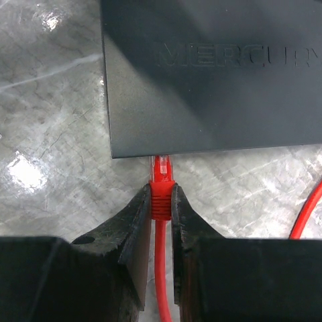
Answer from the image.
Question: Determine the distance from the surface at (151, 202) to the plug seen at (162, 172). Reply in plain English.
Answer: Straight-line distance, the surface at (151, 202) to the plug seen at (162, 172): 0.017 m.

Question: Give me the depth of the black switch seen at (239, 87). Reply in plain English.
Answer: Seen from the camera, the black switch seen at (239, 87) lies at a depth of 0.138 m.

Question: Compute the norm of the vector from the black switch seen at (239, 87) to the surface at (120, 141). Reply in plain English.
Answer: The surface at (120, 141) lies at a distance from the black switch seen at (239, 87) of about 0.069 m.

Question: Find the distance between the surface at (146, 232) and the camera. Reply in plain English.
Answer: The range from the camera to the surface at (146, 232) is 0.113 m.

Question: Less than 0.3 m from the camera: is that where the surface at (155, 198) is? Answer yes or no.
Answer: Yes.

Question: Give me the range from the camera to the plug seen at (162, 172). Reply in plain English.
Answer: The depth of the plug seen at (162, 172) is 0.143 m.

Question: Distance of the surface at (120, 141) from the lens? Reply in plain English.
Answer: The camera sees the surface at (120, 141) at a depth of 0.129 m.

